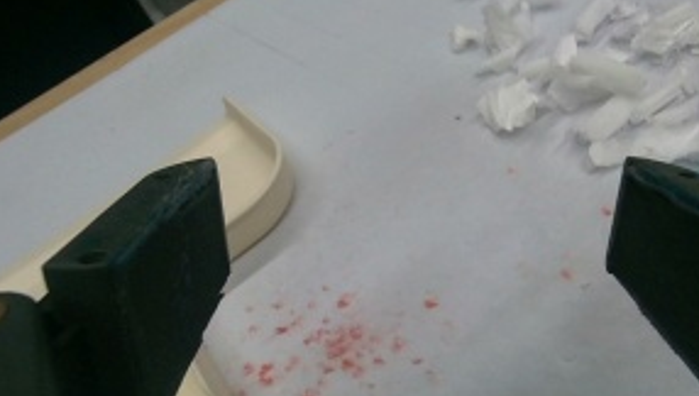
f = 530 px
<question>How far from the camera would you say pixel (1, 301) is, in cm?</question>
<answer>About 7.4 centimetres</answer>
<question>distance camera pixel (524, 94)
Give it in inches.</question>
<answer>About 9.1 inches</answer>
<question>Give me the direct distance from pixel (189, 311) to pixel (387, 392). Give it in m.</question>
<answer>About 0.091 metres</answer>
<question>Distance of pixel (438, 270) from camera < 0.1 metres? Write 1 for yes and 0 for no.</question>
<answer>0</answer>
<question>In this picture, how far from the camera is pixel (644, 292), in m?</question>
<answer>About 0.093 metres</answer>
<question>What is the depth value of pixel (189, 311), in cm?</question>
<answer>About 9.1 centimetres</answer>
